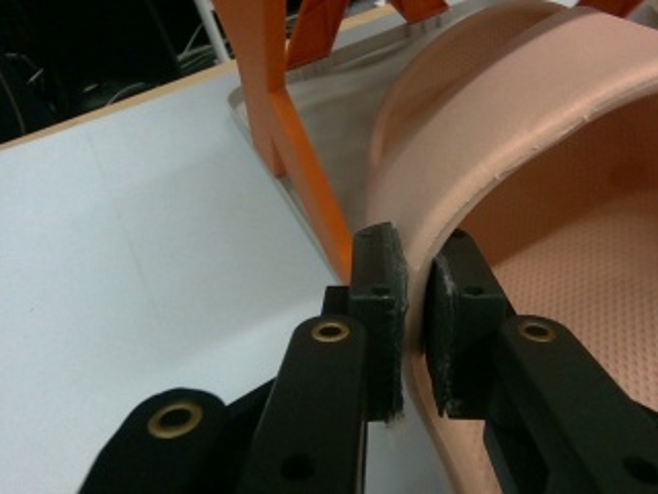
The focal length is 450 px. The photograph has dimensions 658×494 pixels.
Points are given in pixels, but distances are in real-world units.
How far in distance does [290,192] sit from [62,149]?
0.667ft

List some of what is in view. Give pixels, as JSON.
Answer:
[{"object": "slide", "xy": [599, 206]}]

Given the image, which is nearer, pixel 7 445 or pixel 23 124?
pixel 7 445

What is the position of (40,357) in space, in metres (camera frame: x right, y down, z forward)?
(-0.130, 0.050, 0.213)

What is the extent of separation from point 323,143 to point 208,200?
0.076 meters

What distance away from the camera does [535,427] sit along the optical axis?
0.056m

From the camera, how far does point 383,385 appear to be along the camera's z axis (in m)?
0.080

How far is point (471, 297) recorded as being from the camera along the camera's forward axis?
7.2cm

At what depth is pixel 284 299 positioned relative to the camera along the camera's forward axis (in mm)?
204

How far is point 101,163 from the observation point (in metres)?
0.315

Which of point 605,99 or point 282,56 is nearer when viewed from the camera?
point 605,99

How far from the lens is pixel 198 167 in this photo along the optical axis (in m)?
0.289

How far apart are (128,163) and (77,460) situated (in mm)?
194

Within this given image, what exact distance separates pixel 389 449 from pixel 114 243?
0.189 meters

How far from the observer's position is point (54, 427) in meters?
0.187

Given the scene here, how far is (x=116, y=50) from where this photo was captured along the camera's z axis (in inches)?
63.42

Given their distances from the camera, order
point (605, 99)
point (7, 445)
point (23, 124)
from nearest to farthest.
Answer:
1. point (605, 99)
2. point (7, 445)
3. point (23, 124)

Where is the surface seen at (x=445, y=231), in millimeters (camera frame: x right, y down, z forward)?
(24, -3, 88)
